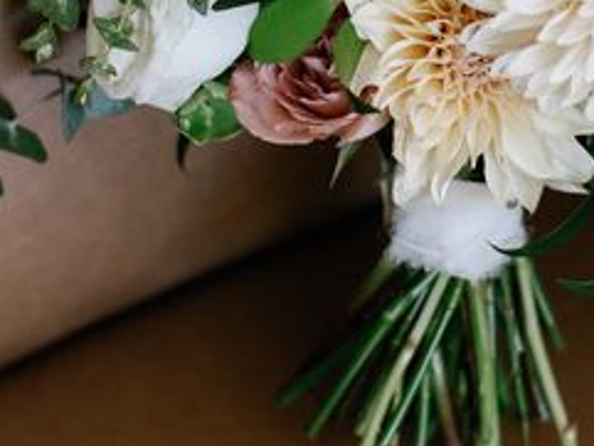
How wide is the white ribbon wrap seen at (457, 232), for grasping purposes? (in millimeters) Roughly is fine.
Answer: About 51 mm.
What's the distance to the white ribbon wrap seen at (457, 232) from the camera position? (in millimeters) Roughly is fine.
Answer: I'd say 979 mm.
